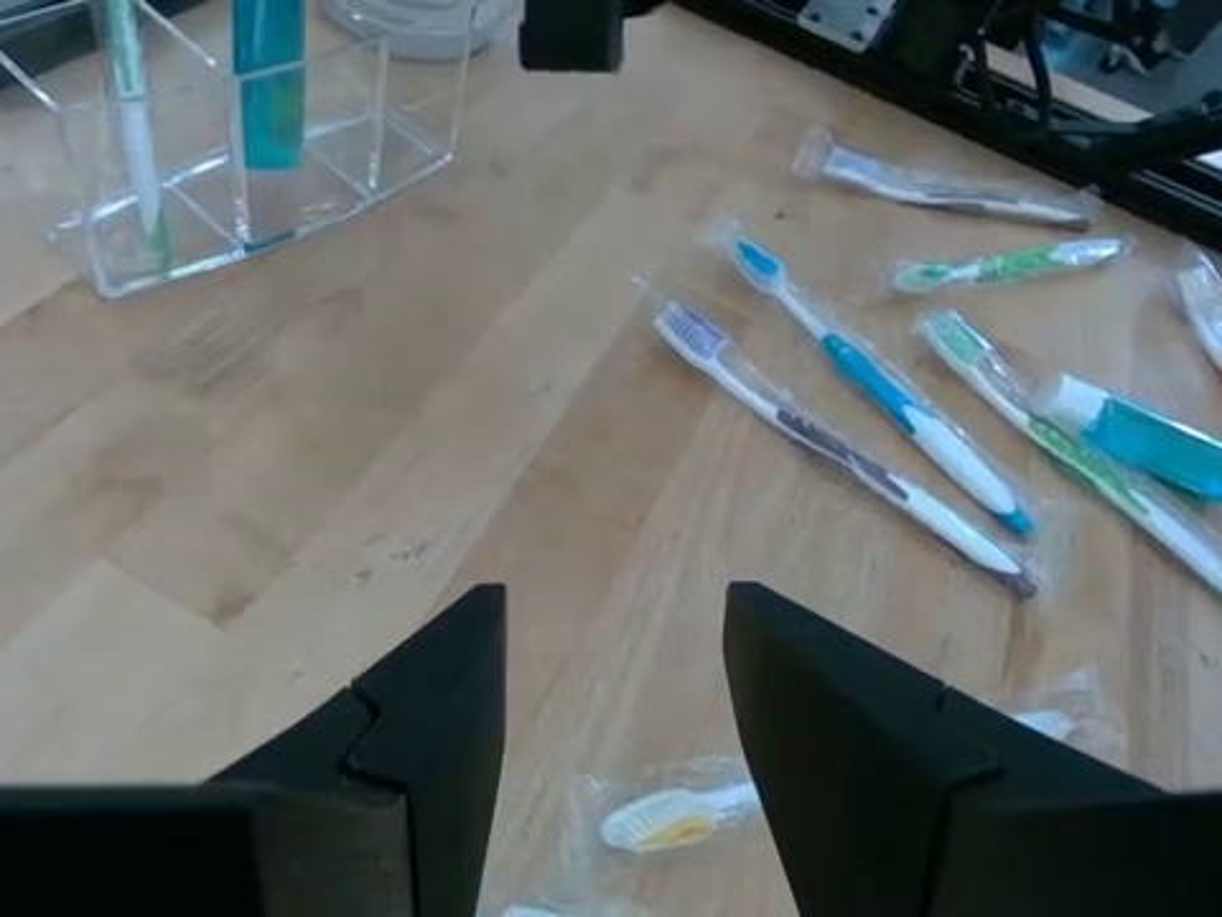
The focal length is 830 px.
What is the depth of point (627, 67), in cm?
50.0
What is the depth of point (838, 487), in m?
0.330
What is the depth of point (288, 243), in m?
0.348
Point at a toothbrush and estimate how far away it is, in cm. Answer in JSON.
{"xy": [696, 340], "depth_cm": 36.1}
